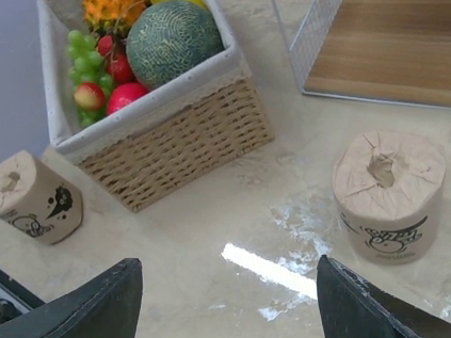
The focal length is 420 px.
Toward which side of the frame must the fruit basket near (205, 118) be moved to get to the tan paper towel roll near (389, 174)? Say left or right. right
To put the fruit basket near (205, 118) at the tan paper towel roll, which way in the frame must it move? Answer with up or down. down
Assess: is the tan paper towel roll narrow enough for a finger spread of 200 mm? yes
